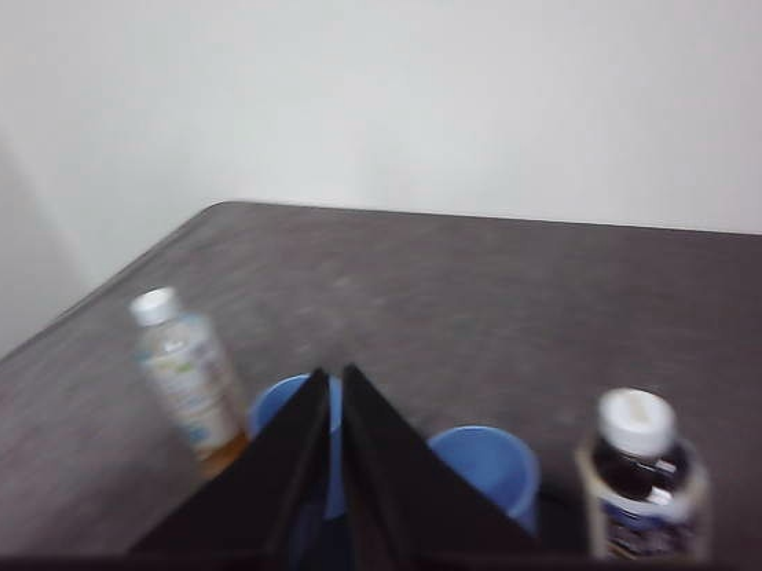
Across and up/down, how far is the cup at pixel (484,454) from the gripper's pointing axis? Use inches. In the gripper's frame, pointing the fingers straight at the cup at pixel (484,454) calls for a shift of 4.4 inches to the right and 9.5 inches down.
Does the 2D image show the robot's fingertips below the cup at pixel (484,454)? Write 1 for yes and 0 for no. 0.
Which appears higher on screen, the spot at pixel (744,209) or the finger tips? In the picture, the spot at pixel (744,209) appears higher than the finger tips.
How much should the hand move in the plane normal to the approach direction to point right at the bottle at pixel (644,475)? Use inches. To center the bottle at pixel (644,475) on the tool axis, the gripper moves 6.1 inches to the right and 6.0 inches down.
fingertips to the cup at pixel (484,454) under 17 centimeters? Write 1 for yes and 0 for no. 0
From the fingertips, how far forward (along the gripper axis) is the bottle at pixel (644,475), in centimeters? About 14.3 centimeters, forward only.
